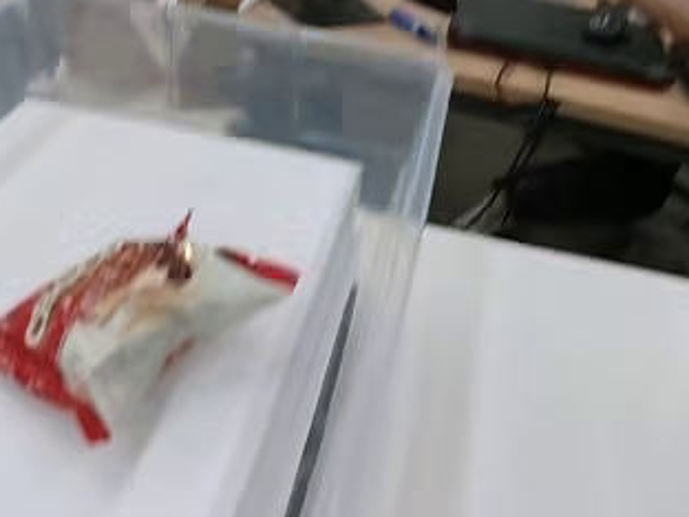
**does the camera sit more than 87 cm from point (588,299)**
No

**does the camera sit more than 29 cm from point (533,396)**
Yes

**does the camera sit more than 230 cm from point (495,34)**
No

